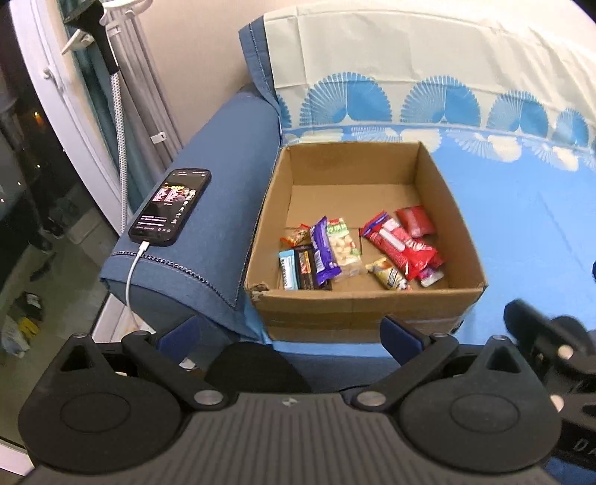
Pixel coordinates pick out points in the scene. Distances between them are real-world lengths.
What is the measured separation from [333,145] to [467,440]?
1.760 feet

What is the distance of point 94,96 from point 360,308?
98.2 centimetres

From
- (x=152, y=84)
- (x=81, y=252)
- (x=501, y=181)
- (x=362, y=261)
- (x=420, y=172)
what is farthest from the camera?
(x=81, y=252)

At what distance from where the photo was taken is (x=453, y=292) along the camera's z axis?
0.263 meters

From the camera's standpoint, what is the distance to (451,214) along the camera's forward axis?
36.5 cm

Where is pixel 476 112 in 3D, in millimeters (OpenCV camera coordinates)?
(573, -425, 639)

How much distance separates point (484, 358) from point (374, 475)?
0.188ft

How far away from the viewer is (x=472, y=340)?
33.2 centimetres

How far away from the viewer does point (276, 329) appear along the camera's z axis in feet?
1.188

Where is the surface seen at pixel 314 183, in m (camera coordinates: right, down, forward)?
(0.050, -0.142, 0.587)

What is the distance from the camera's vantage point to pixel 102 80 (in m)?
0.582

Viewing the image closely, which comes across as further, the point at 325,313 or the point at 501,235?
the point at 501,235

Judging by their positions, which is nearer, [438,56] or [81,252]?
[438,56]

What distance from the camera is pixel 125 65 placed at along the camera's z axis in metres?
0.564

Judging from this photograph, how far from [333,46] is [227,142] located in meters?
0.431

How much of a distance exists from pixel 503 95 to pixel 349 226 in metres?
0.718

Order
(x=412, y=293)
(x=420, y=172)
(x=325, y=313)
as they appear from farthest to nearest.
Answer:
(x=420, y=172)
(x=325, y=313)
(x=412, y=293)

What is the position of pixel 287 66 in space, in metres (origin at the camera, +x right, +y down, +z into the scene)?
(-0.012, -0.519, 0.663)

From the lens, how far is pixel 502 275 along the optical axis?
1.280ft

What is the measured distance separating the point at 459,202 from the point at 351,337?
0.403 meters

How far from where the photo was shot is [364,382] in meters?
0.412

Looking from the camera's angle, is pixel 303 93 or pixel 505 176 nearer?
pixel 505 176

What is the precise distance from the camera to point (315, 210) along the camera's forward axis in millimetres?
535
